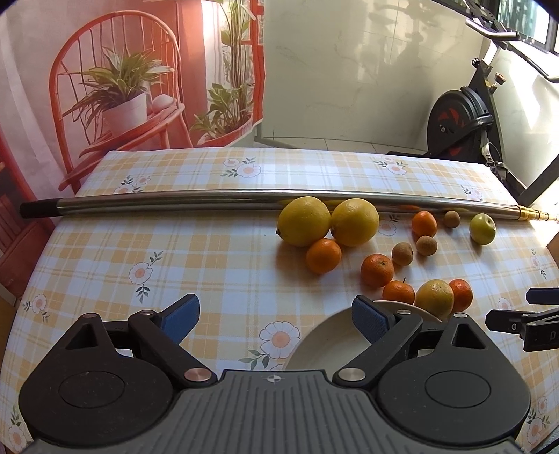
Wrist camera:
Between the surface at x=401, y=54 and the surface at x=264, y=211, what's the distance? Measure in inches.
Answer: roughly 52.9 inches
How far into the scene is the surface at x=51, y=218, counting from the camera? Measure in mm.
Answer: I'd estimate 329 millimetres.
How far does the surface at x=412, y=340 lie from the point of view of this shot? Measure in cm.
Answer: Estimated at 7.7 centimetres.
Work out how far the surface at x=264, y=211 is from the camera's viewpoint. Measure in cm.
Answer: Maybe 35.2 centimetres.
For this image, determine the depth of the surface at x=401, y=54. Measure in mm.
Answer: I'd say 1022 millimetres.
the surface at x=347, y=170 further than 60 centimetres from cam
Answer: No
